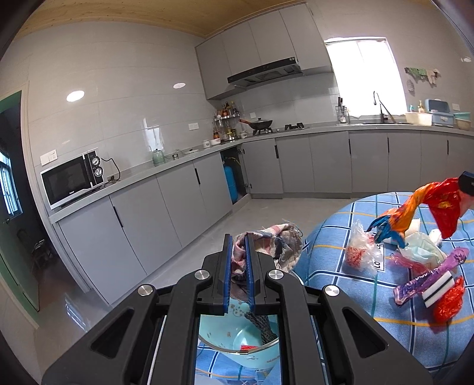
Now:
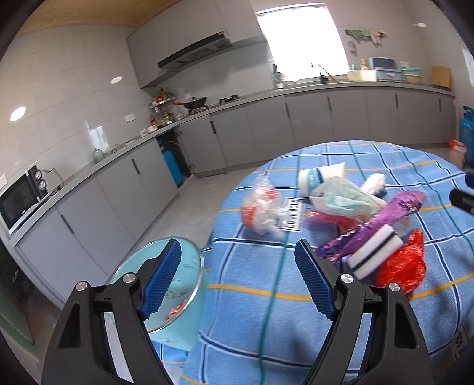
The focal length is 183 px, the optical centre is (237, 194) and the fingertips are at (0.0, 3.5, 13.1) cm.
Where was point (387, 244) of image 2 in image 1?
[446, 284]
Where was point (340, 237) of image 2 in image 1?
[417, 278]
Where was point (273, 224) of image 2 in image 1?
[372, 264]
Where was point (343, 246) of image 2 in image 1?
[419, 284]
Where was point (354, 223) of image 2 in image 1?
[425, 268]
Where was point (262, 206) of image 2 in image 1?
[368, 249]
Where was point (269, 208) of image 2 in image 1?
[371, 251]
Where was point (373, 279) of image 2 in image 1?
[433, 307]
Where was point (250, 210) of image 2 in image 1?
[358, 251]
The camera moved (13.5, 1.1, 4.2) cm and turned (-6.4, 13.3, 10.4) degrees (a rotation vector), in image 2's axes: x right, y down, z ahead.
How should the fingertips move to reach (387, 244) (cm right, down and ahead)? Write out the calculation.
In image 1: (446, 284)
Lens distortion: too large to triangulate
Depth by eye ≈ 12.4 cm
Right of the camera ≈ 14.1 cm
Down from the camera ≈ 4.6 cm
Offset = (right, down, depth) - fingertips = (14.1, 4.6, 12.4) - (0.0, 3.5, 13.1) = (14.1, 1.1, -0.7) cm
Between the fingers? no
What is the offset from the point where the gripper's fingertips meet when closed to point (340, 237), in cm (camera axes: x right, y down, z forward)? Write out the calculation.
In image 1: (417, 278)
Lens distortion: too large to triangulate
Depth by eye ≈ 18.0 cm
Right of the camera ≈ 11.7 cm
Down from the camera ≈ 4.9 cm
Offset = (right, down, depth) - fingertips = (11.7, 4.9, 18.0) - (0.0, 3.5, 13.1) = (11.7, 1.4, 4.9) cm
Between the fingers? no
